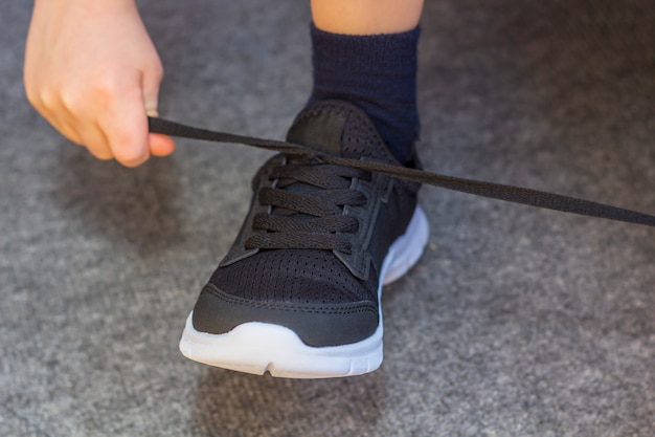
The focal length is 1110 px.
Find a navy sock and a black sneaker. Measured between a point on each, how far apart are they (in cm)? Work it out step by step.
Navy sock: pixel (371, 80), depth ≈ 54.3 cm
Black sneaker: pixel (312, 258), depth ≈ 50.8 cm
Offset in the image plane ≈ 9.0 cm
Depth offset = 54.3 − 50.8 = 3.5 cm
Straight-line distance = √(offset in the image plane² + depth offset²) = √(9.0² + 3.5²) = 9.7 cm
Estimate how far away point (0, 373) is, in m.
0.555
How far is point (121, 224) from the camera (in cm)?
62.3
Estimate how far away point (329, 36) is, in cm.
54.0
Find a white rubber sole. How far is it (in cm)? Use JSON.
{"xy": [289, 347], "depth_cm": 47.7}
